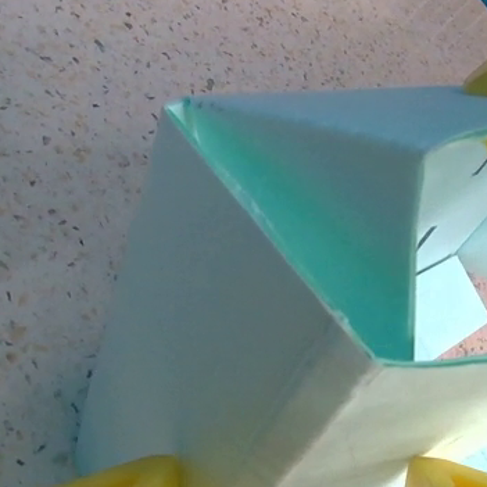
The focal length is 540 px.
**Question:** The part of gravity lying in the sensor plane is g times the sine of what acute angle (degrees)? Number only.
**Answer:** 44

